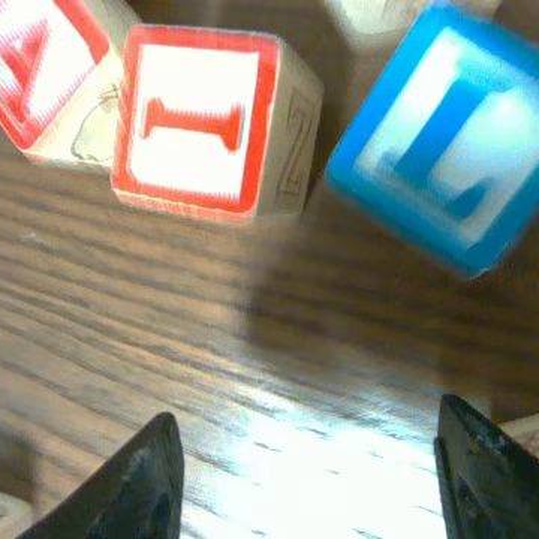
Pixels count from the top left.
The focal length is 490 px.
<question>In this image, is the red-framed cube located at 38,47 less than 220 mm from the tips of the fingers?</question>
<answer>Yes</answer>
